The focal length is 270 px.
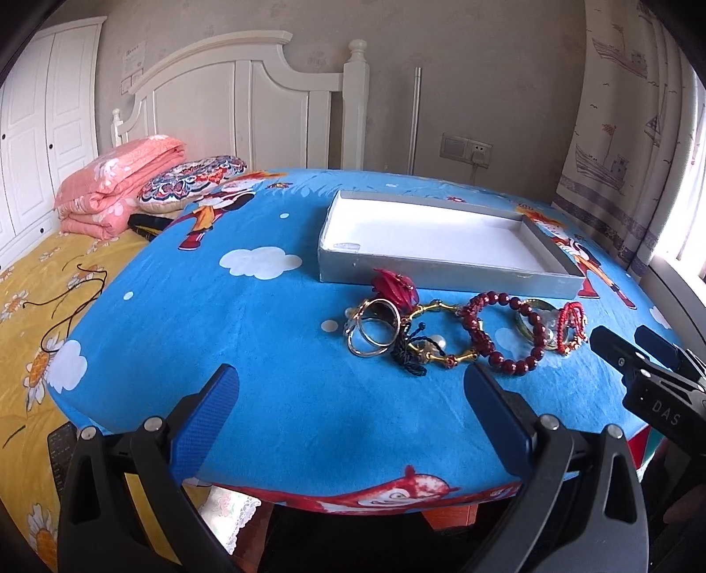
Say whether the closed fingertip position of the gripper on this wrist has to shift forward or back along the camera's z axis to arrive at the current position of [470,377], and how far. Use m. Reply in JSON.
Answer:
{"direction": "back", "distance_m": 0.026}

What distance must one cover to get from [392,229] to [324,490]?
0.29 meters

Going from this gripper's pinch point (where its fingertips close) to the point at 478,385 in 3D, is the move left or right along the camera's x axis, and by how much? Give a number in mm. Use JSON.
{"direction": "right", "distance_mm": 51}

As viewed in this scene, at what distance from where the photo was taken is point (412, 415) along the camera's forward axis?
5.75 inches

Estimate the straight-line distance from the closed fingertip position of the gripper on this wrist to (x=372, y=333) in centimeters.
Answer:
6.8

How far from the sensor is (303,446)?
12.8cm

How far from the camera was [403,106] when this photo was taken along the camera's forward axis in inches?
29.36

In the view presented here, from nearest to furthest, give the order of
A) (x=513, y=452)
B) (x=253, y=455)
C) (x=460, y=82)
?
(x=513, y=452)
(x=253, y=455)
(x=460, y=82)

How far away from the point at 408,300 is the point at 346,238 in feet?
0.43

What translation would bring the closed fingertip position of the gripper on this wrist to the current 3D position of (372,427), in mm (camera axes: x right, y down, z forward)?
(12, 43, 9)

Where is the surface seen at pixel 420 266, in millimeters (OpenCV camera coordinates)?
(58, -21, 225)

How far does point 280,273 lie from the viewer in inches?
9.90

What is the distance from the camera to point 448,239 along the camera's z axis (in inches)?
12.55

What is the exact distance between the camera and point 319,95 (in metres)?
0.74

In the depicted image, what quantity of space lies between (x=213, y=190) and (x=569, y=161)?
884mm

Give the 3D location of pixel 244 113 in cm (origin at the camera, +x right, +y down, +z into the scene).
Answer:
(-41.3, -68.2, 82.6)

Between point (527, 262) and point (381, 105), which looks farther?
point (381, 105)

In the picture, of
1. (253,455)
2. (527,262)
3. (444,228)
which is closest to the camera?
(253,455)

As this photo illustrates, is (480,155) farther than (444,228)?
Yes

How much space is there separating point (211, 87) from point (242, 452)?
4.066 ft

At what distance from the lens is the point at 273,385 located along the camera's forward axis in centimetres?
15.9

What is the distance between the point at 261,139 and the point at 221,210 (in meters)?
0.69

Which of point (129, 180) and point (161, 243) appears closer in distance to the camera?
point (161, 243)

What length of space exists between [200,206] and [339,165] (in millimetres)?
624

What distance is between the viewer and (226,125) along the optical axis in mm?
868

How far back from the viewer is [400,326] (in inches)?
7.50

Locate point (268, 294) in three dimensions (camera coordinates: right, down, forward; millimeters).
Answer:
(-72, 3, 227)
